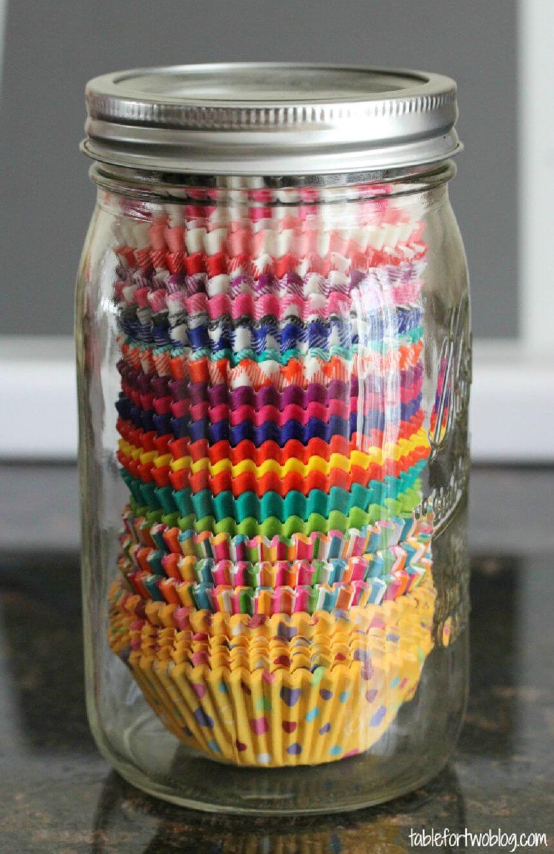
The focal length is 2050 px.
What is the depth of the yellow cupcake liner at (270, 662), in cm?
48.6
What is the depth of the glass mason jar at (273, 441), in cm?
47.6
